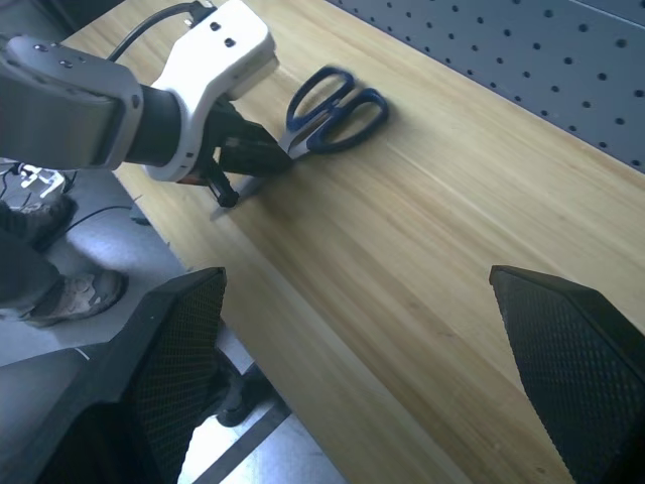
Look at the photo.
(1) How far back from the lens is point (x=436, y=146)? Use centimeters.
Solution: about 29.0 centimeters
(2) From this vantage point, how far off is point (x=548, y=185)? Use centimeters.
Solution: about 26.2 centimeters
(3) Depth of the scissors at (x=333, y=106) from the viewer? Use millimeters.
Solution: about 324 millimeters
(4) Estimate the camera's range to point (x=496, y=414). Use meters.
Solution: about 0.208 meters
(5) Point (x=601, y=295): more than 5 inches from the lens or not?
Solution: no
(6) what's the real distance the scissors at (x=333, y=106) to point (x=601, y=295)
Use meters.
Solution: about 0.281 meters
